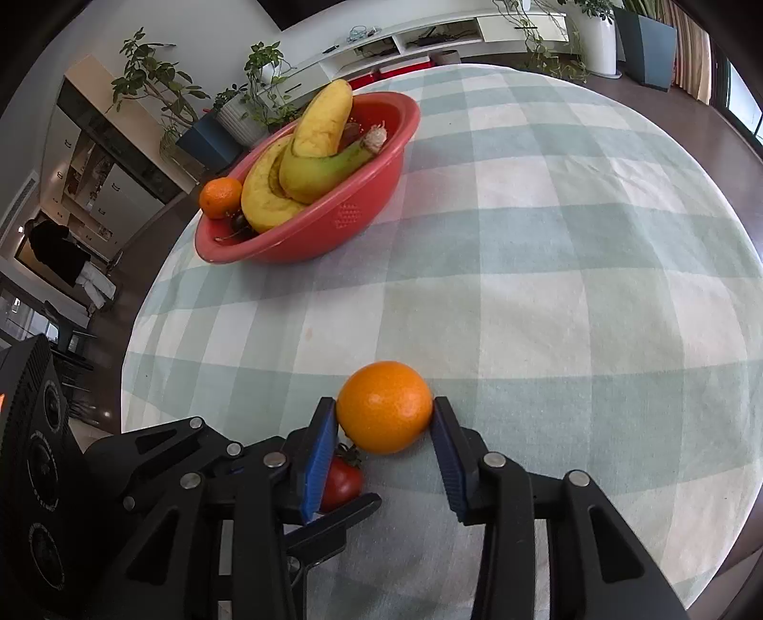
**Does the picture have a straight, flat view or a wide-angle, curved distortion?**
Wide-angle, curved distortion

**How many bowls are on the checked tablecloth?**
There is one bowl on the tablecloth.

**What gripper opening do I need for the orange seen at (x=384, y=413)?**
37 mm

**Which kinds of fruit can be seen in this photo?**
Bananas, oranges and a tomato

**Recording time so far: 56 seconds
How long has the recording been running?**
56 seconds

